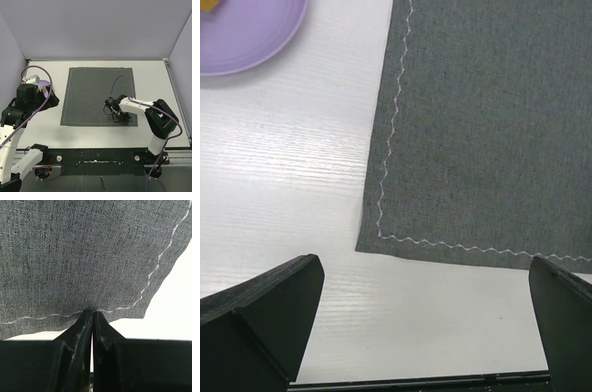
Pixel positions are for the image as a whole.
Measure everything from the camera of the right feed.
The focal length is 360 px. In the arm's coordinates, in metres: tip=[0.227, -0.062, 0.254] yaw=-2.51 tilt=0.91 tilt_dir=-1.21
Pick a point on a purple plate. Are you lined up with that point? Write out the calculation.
Purple plate: at (232, 37)
Spot straight below the gripper: (358, 230)
Error right in the picture ≈ -0.118 m
Error up in the picture ≈ 0.181 m
Picture right, in the arm's axes = (cos(yaw), sin(yaw)) = (cos(-2.51), sin(-2.51)) = (-0.807, -0.590)
Picture up, in the arm's axes = (-sin(yaw), cos(yaw)) = (0.590, -0.807)
Move = error right × picture right + error up × picture up = -0.118 × (-0.807, -0.590) + 0.181 × (0.590, -0.807) = (0.202, -0.076) m
New position = tip + move = (0.227, -0.062) + (0.202, -0.076) = (0.429, -0.138) m
Length of the move = √(0.202² + (-0.076)²) = 0.216 m
Lined up (within 0.02 m)? 0.216 ≥ 0.02, so no
